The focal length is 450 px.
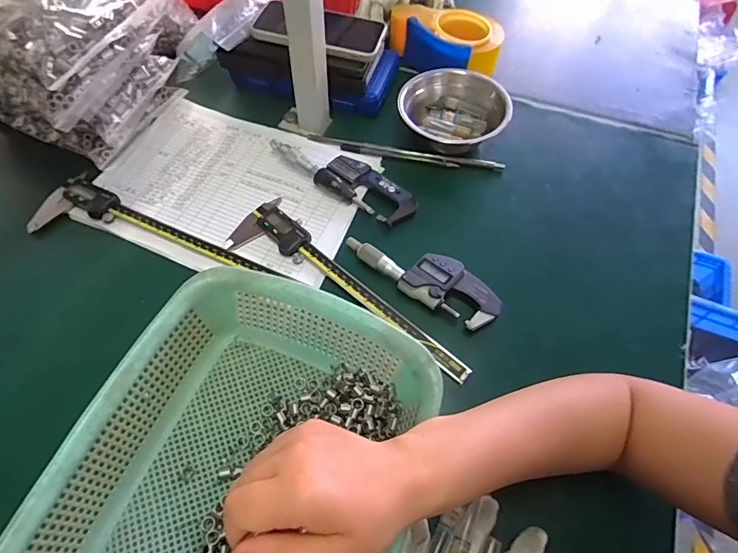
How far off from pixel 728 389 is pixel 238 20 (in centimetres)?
87.3

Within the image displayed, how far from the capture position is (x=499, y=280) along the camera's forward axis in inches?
18.54

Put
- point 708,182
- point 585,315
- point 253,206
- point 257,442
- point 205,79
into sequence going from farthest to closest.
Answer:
point 708,182
point 205,79
point 253,206
point 585,315
point 257,442

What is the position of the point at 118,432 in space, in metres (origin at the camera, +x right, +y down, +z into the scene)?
(-0.183, 0.114, 0.323)

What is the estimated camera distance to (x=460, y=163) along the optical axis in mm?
542

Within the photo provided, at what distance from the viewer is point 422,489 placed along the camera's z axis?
267mm

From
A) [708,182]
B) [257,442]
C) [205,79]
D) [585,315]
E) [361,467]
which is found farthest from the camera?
[708,182]

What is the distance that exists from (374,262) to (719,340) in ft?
2.362

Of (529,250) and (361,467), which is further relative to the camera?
(529,250)

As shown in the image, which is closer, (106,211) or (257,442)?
(257,442)

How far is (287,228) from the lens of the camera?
18.84 inches

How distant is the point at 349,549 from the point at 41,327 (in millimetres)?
370

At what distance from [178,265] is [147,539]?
24.9cm

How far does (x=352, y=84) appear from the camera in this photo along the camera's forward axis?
558 millimetres

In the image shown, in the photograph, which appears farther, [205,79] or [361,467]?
[205,79]

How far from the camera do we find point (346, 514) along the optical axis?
0.240m

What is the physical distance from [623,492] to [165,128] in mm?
612

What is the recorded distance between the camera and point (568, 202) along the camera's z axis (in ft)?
1.701

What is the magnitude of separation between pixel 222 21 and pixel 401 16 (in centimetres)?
23.6

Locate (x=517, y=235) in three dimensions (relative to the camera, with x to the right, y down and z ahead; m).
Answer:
(0.158, -0.044, 0.493)

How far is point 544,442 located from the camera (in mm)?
303

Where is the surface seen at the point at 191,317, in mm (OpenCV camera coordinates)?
(-145, 34, 364)

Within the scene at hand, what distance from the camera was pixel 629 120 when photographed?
1.973 feet
